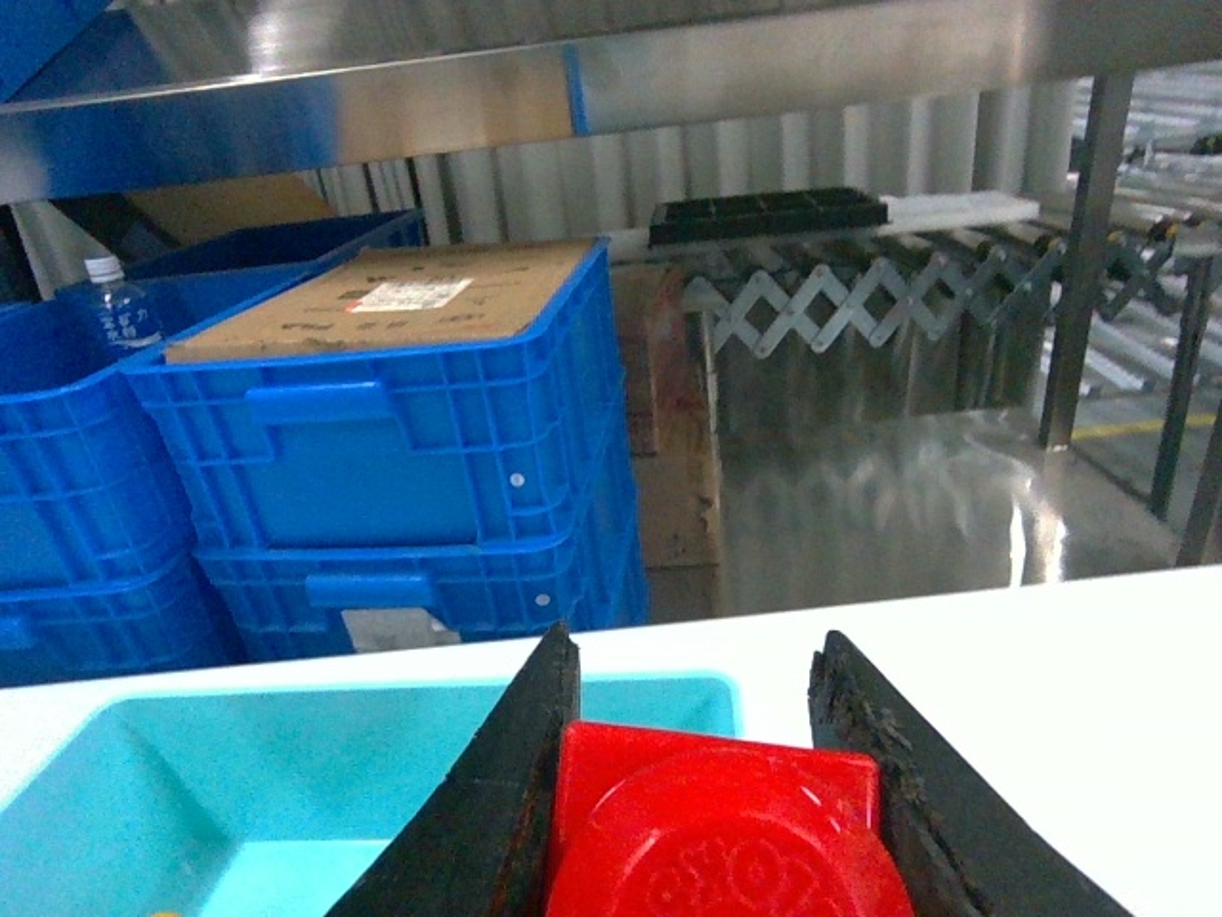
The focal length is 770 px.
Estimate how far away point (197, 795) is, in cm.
40.3
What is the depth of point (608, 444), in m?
0.804
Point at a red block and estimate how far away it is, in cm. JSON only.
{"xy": [716, 843], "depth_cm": 6.5}
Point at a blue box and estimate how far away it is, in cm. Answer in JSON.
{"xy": [228, 774], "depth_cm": 39.5}
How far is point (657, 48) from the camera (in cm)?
73.1
